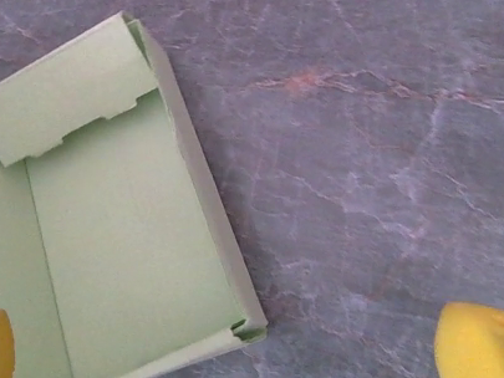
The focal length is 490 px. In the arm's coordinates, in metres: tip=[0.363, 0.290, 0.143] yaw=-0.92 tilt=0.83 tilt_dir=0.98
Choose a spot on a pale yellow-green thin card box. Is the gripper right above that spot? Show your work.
Pale yellow-green thin card box: pixel (128, 235)
Where the gripper would land: (320, 314)
Offset right in the image ≈ -0.091 m
Offset up in the image ≈ 0.037 m
Image right, in the arm's axes = (cos(yaw), sin(yaw)) = (cos(-0.92), sin(-0.92)) = (0.606, -0.796)
Image up, in the arm's axes = (-sin(yaw), cos(yaw)) = (0.796, 0.606)
Move = offset right × image right + offset up × image up = -0.091 × (0.606, -0.796) + 0.037 × (0.796, 0.606) = (-0.026, 0.095) m
Target = tip + move = (0.363, 0.290) + (-0.026, 0.095) = (0.337, 0.385) m
Length of the move = √((-0.026)² + 0.095²) = 0.098 m
Lined up (within 0.02 m)? 0.098 ≥ 0.02, so no
